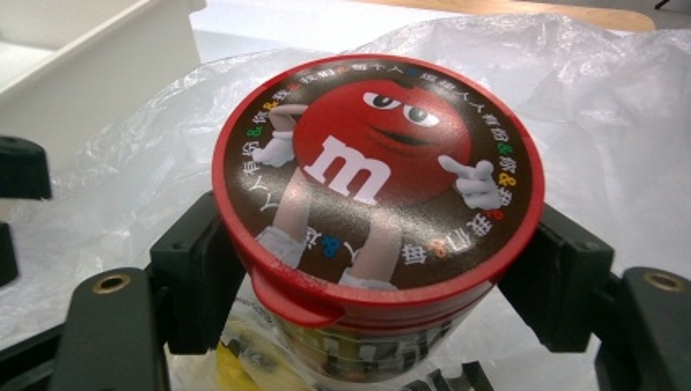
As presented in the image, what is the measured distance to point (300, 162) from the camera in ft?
0.23

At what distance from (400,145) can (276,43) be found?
30.9cm

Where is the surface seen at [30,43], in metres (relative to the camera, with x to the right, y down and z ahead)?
(-0.319, -0.154, 0.358)

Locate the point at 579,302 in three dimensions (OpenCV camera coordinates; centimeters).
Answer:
(4.7, 2.2, 7.1)

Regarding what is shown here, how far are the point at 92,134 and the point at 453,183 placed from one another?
0.22 m

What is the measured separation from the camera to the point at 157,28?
232mm

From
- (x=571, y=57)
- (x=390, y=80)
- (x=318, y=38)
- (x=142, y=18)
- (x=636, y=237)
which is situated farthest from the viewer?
(x=318, y=38)

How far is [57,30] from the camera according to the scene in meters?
0.34

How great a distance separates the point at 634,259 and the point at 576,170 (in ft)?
0.21

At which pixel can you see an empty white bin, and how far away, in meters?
[98, 57], 0.198 meters

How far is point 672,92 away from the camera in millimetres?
255

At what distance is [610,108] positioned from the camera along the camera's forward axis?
248 mm

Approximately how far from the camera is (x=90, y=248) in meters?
0.20

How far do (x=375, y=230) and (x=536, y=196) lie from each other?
3.3cm

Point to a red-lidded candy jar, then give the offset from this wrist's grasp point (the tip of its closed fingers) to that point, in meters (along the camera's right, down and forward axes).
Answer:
(377, 188), offset (-0.003, -0.008, -0.044)

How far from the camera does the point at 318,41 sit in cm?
33.8

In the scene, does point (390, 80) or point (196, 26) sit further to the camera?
point (196, 26)

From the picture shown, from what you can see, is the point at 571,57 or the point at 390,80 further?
the point at 571,57

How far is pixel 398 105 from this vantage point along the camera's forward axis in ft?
0.27
